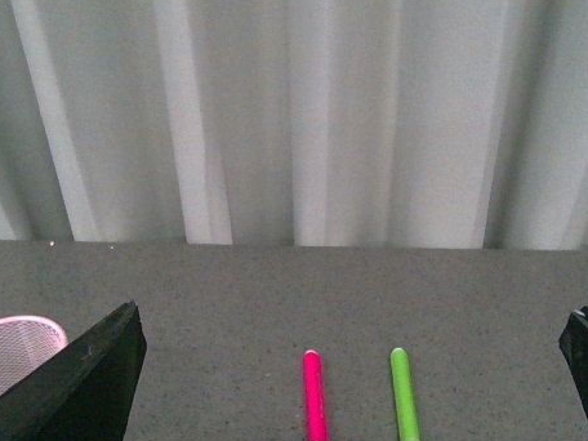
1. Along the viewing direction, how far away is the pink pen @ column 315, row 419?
The depth is 419 millimeters.
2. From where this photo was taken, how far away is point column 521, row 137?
600 millimeters, roughly.
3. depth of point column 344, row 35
Its depth is about 529 millimeters.
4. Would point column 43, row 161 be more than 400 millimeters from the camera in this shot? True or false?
true
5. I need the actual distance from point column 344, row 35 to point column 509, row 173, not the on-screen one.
I get 272 millimeters.
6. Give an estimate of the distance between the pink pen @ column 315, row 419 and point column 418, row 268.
About 256 millimeters.
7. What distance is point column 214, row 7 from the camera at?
Depth: 524 millimeters.
